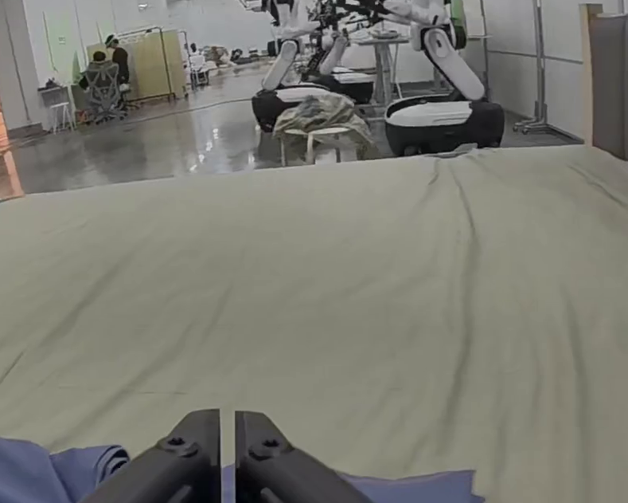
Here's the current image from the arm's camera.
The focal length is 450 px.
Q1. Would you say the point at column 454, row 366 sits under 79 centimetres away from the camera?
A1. Yes

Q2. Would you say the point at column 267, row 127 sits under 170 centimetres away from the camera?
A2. No

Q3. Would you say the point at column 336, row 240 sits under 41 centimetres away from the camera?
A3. No

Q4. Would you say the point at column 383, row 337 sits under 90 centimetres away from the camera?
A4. Yes

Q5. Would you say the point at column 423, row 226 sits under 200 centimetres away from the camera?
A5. Yes

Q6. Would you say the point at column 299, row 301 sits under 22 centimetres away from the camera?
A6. No

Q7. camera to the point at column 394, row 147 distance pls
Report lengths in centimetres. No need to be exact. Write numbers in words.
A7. Two hundred sixty-seven centimetres

